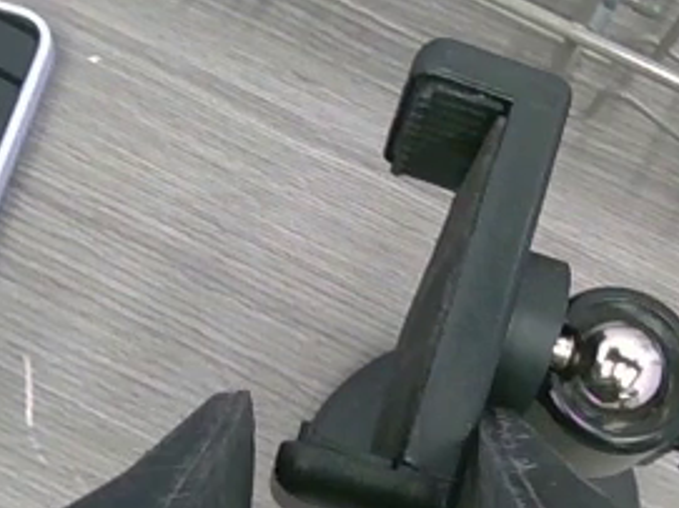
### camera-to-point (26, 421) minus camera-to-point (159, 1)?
Roughly -6.0 centimetres.

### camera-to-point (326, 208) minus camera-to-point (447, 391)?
Roughly 21.8 centimetres.

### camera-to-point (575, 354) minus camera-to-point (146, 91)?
Roughly -21.8 centimetres.

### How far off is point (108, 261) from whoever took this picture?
I'd say 33.8 centimetres.

